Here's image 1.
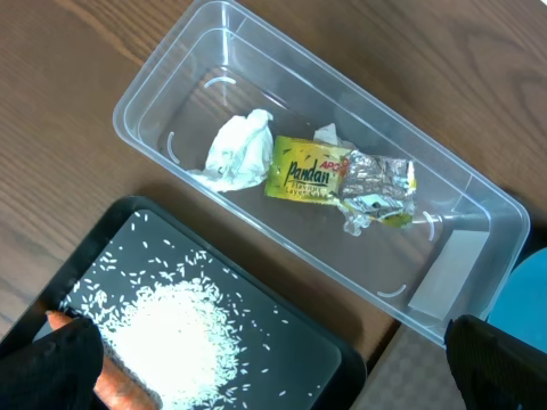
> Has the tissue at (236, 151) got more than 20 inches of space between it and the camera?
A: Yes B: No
B: No
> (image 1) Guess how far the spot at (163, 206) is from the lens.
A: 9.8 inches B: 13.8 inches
B: 13.8 inches
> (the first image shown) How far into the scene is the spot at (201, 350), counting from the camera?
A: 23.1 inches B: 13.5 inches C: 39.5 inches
B: 13.5 inches
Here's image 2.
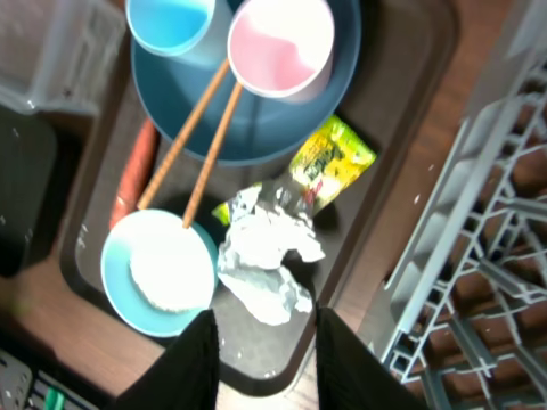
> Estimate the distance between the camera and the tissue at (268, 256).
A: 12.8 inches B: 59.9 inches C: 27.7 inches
A: 12.8 inches
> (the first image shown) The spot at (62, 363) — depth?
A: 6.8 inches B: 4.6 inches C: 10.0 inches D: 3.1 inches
D: 3.1 inches
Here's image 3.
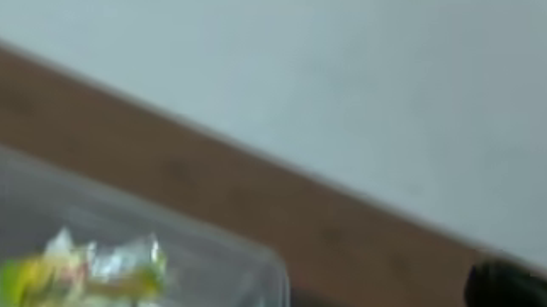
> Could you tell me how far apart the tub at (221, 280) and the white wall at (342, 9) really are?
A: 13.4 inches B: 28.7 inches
A: 13.4 inches
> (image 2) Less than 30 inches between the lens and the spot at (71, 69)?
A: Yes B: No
A: Yes
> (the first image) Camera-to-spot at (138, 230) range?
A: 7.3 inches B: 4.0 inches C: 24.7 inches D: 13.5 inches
D: 13.5 inches
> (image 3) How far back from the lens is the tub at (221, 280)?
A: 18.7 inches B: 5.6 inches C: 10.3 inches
A: 18.7 inches
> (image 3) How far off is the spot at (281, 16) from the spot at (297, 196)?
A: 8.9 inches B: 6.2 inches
A: 8.9 inches
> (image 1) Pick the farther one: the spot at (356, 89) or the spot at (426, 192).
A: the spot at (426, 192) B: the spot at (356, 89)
A: the spot at (426, 192)
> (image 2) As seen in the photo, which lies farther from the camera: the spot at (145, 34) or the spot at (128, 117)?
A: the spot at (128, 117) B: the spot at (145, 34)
A: the spot at (128, 117)
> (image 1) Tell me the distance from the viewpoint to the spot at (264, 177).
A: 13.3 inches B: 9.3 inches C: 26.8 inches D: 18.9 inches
A: 13.3 inches
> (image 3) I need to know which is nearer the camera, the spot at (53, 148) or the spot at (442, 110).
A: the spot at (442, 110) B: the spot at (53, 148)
B: the spot at (53, 148)
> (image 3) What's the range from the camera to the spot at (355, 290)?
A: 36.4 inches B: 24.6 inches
B: 24.6 inches
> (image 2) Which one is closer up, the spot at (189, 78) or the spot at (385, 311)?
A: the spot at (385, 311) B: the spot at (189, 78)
A: the spot at (385, 311)
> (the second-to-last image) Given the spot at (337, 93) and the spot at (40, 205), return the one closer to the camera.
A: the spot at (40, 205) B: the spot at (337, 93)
B: the spot at (337, 93)
